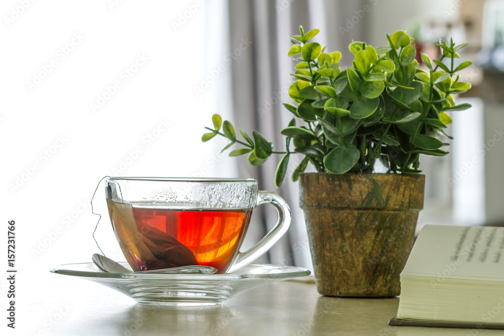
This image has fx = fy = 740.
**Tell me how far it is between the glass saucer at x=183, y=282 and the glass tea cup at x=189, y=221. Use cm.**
3.8 centimeters

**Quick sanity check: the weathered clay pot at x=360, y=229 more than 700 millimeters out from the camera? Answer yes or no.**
No

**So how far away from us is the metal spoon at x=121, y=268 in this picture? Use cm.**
43.6 centimeters

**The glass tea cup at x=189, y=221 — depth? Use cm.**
42.2 centimeters

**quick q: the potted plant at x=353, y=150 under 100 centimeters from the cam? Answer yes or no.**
Yes

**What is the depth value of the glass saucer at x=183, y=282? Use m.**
0.401 meters

